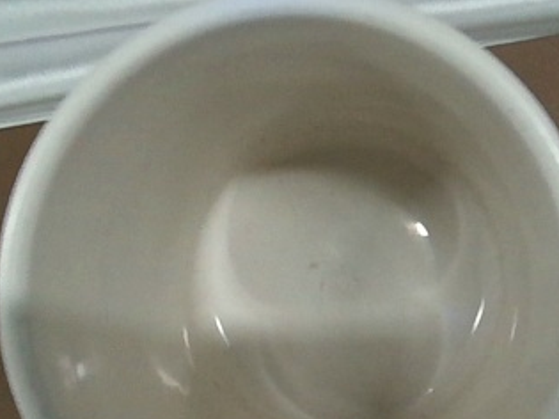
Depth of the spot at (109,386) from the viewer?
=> About 14.1 centimeters.
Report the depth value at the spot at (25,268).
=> 12.1 centimeters, roughly.
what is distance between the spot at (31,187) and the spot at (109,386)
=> Roughly 4.4 centimeters.
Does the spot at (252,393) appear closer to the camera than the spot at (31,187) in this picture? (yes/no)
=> No
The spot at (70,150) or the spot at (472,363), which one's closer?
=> Closer: the spot at (70,150)
